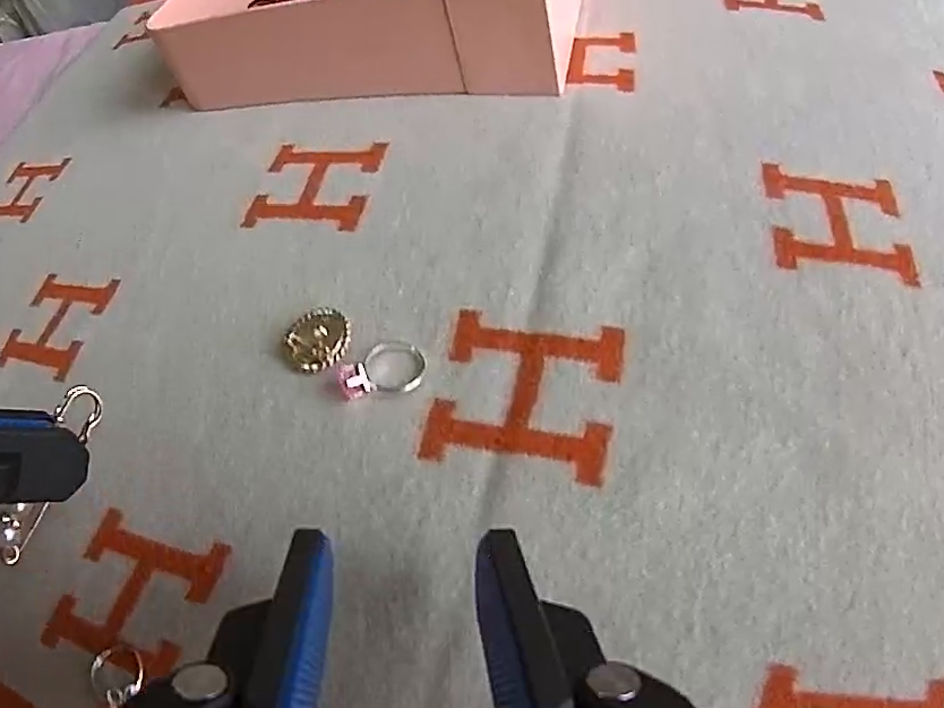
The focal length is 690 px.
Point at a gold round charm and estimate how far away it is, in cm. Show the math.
Location: (315, 342)
Opposite edges: (288, 360), (346, 319)
Size in pixels = sqrt((346 - 288)^2 + (360 - 319)^2) = 71 px
True size ≈ 2.0 cm
Depth = focal length * true size / size in pixels = 690 * 2.0 / 71 = 19.4 cm
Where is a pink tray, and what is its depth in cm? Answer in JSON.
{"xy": [503, 31], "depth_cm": 21.3}
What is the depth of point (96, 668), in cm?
15.4
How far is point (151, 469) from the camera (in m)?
0.185
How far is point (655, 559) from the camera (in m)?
0.137
